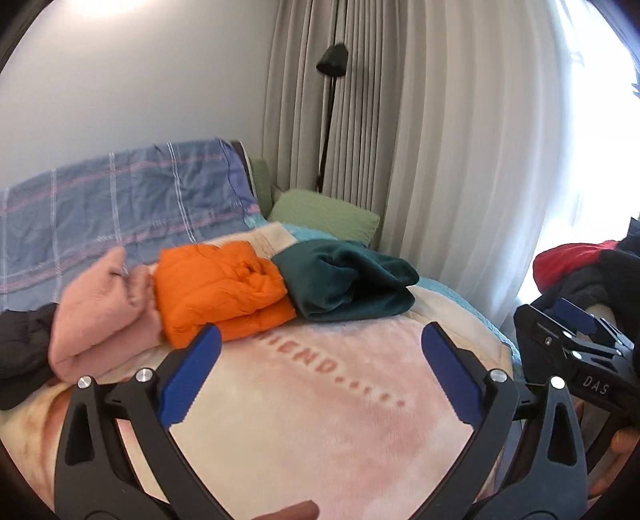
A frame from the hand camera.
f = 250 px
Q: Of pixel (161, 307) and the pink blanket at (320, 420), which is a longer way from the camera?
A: pixel (161, 307)
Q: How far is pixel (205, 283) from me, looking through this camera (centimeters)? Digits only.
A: 38.7
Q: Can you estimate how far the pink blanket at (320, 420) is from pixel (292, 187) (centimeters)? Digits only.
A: 129.3
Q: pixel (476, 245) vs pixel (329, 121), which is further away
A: pixel (329, 121)
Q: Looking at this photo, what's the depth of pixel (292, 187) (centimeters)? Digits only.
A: 139.6
